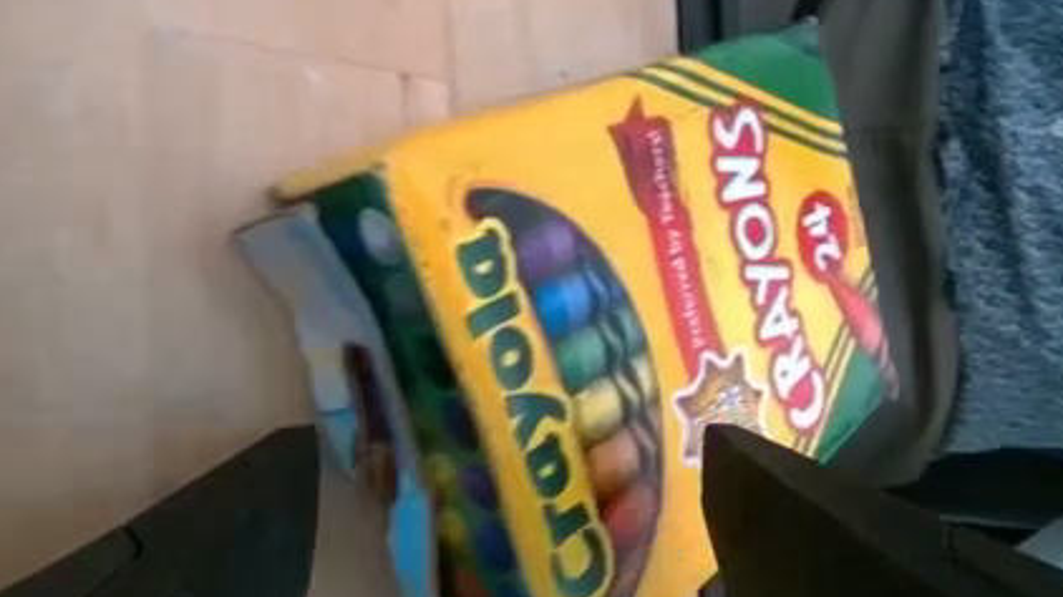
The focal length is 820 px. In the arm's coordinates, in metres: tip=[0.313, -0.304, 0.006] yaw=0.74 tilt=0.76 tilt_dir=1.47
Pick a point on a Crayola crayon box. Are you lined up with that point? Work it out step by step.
Crayola crayon box: at (600, 356)
Spot straight below the gripper: (517, 467)
Error right in the picture ~ 0.006 m
Error up in the picture ~ 0.015 m
Picture right, in the arm's axes = (cos(yaw), sin(yaw)) = (cos(0.74), sin(0.74)) = (0.738, 0.674)
Picture up, in the arm's axes = (-sin(yaw), cos(yaw)) = (-0.674, 0.738)
Move = error right * picture right + error up * picture up = 0.006 * (0.738, 0.674) + 0.015 * (-0.674, 0.738) = (-0.006, 0.015) m
Goal = tip + move = (0.313, -0.304) + (-0.006, 0.015) = (0.307, -0.289) m
Distance to move = sqrt((-0.006)**2 + 0.015**2) = 0.016 m
Lined up (within 0.02 m)? 0.016 < 0.02, so yes
